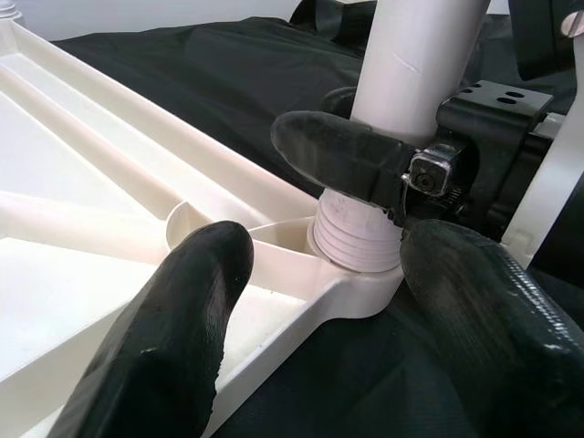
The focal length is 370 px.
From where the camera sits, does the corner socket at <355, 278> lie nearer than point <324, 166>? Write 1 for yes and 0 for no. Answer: 0
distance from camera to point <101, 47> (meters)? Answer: 0.408 m
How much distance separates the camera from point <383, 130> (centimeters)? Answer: 13.8 cm
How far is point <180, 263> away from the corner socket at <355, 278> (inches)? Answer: 4.4 in
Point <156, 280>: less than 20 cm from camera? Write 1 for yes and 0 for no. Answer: 1
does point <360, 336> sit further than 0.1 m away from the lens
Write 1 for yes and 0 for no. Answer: 1
